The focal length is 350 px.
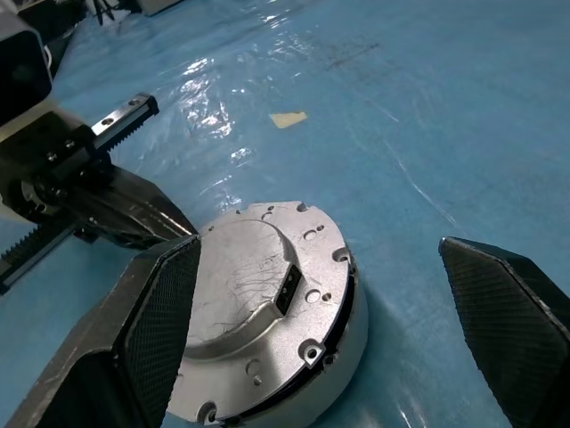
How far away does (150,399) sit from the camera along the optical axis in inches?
2.61

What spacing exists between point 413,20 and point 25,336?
417 millimetres

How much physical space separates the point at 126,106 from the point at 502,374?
0.212 meters

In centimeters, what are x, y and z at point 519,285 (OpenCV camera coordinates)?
(4.7, 1.4, 6.9)

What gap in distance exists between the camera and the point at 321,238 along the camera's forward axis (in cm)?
13.6

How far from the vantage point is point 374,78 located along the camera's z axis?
0.971 feet

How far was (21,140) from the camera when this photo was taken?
0.164 meters

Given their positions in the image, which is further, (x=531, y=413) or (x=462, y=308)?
(x=462, y=308)

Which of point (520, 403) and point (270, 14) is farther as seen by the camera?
point (270, 14)

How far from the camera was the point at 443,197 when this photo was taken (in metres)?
0.188

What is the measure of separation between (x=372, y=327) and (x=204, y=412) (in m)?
0.077

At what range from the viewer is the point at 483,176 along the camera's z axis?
190 mm

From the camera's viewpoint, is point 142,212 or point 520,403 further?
point 142,212

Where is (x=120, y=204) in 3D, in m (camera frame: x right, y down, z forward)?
(-0.073, -0.005, 0.159)

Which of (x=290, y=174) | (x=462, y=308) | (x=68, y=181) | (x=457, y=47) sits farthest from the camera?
(x=457, y=47)

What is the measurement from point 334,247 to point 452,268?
0.044m

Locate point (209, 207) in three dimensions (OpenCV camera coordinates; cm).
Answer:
(-5.0, -0.6, 24.3)

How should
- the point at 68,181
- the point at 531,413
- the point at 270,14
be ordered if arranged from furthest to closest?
the point at 270,14 > the point at 68,181 > the point at 531,413

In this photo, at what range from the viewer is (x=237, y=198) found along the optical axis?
0.791 feet

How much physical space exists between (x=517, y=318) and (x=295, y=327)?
0.063 m

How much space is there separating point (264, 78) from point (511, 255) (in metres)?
0.327

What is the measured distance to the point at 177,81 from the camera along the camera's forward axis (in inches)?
16.83

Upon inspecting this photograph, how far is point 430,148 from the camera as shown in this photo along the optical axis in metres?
0.217
